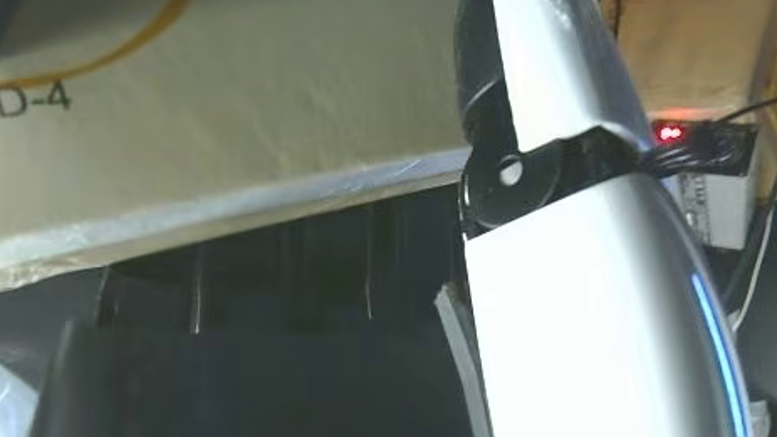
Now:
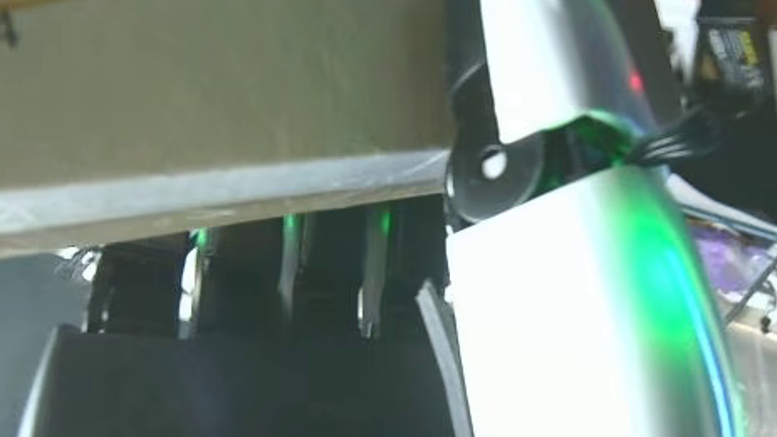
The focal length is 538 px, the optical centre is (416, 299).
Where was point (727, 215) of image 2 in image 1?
hidden
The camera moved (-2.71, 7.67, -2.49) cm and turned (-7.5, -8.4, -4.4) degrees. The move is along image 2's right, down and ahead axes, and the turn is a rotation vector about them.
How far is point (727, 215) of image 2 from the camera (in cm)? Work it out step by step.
Same point in image 1: hidden, so can't triangulate
Depth by eye: about 70.6 cm
